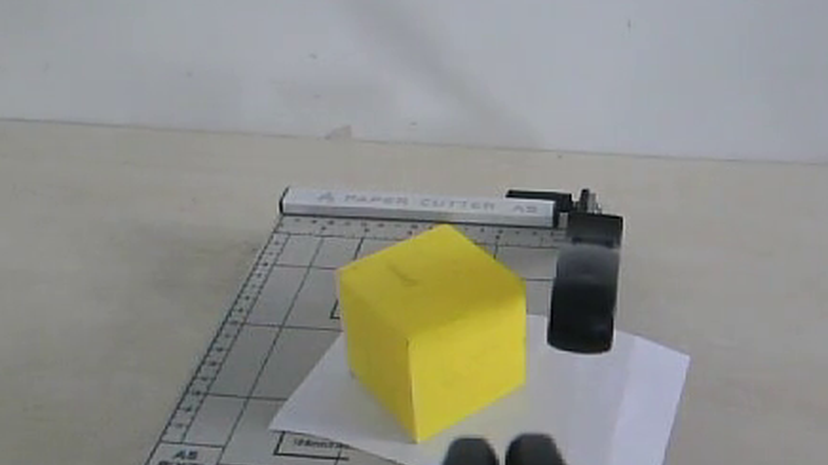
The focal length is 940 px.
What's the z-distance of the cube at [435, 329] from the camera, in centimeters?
39.1 cm

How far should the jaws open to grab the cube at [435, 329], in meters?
0.094 m

